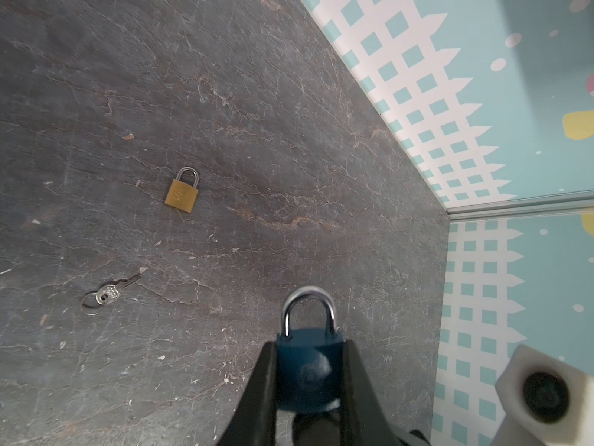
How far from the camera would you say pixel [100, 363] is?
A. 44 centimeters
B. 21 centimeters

B.

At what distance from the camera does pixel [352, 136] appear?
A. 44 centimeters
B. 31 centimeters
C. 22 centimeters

A.

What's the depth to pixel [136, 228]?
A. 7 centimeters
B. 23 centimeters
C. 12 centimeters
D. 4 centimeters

B.

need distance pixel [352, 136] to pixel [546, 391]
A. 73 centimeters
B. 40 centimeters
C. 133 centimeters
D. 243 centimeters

B.

